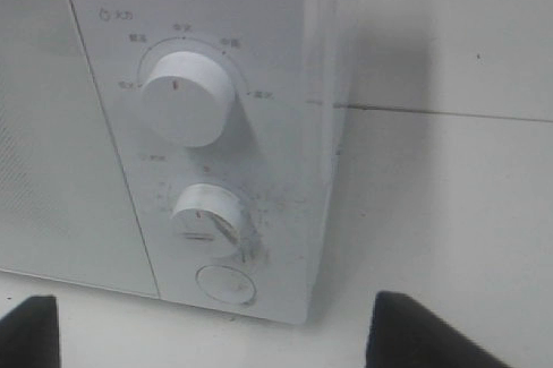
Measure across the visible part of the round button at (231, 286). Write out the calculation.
Real size ≈ 3.5 cm
Endpoints: (197, 277), (255, 292)
Size in pixels = √((255 - 197)² + (292 - 277)²) = 60 px
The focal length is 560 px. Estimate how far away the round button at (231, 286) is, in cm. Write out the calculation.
Distance = focal length × real size / size in pixels = 560 × 3.5 / 60 = 32.7 cm
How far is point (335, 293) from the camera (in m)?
0.37
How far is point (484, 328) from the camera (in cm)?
34.4
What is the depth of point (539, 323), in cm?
34.4
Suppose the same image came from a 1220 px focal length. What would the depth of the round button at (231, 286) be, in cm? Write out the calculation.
Distance = focal length × real size / size in pixels = 1220 × 3.5 / 60 = 71.2 cm
